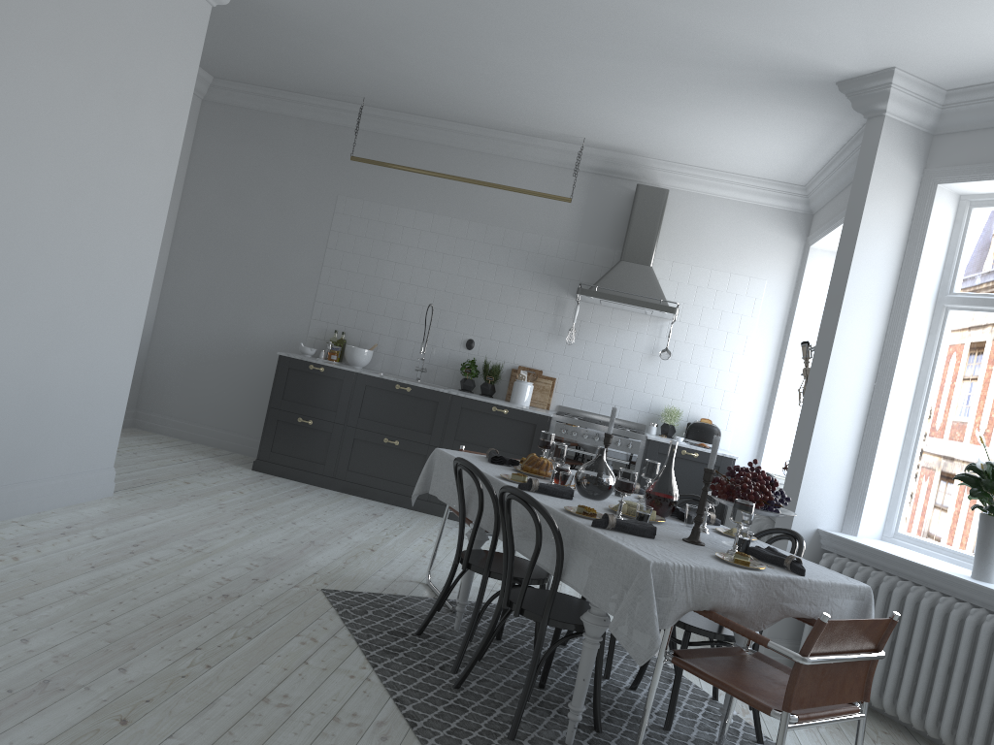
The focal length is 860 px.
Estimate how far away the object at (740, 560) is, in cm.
315.1
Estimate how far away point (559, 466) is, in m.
4.00
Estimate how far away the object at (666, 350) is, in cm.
739.3
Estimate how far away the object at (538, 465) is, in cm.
441.8
